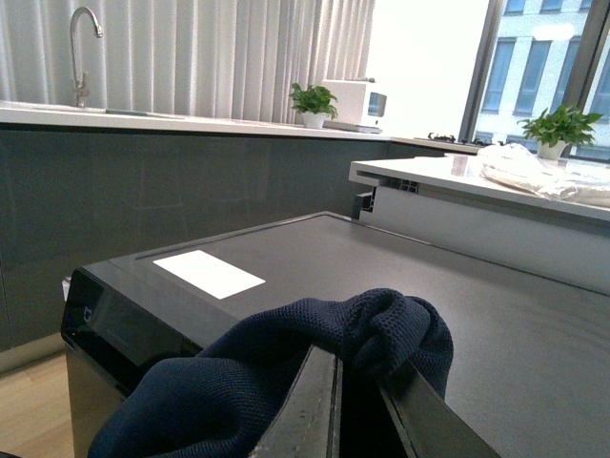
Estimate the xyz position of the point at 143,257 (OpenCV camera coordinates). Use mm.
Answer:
(-212, 31, 495)

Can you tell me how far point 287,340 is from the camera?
0.308 feet

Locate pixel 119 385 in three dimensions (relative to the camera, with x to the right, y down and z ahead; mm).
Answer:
(-190, 156, 385)

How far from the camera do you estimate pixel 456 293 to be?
0.52 meters

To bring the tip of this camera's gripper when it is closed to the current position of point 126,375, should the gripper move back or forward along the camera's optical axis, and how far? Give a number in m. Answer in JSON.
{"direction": "forward", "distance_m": 0.284}

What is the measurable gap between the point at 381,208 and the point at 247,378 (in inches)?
29.40

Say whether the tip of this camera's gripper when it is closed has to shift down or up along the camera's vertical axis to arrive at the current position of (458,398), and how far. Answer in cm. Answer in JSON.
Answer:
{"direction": "down", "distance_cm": 11.6}

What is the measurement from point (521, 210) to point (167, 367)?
0.69 meters

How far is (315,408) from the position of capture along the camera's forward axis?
0.07 metres

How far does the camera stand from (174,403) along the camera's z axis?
10.1cm

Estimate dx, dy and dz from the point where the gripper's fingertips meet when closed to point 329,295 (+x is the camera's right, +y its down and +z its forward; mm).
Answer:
(21, 53, 366)

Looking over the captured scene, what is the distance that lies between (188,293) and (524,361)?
359mm

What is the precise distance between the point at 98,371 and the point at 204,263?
0.560 feet

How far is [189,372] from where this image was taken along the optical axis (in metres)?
0.10

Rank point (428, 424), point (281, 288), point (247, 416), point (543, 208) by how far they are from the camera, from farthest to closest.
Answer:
point (543, 208) > point (281, 288) > point (247, 416) > point (428, 424)

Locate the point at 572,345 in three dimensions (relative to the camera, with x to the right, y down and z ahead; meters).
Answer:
(0.299, 0.126, 0.420)

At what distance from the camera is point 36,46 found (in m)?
1.64

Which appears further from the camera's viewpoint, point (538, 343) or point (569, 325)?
point (569, 325)

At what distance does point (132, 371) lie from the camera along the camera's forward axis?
38.2 centimetres

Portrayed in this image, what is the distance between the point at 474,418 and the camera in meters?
0.29

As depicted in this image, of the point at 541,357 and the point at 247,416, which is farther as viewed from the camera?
the point at 541,357

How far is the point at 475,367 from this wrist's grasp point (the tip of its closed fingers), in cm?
32.1

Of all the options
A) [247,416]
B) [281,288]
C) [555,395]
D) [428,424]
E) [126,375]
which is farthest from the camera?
[281,288]

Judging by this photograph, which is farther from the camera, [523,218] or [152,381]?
[523,218]

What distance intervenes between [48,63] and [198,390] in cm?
211.7

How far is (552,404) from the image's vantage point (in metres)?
0.32

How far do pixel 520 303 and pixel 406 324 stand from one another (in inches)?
20.42
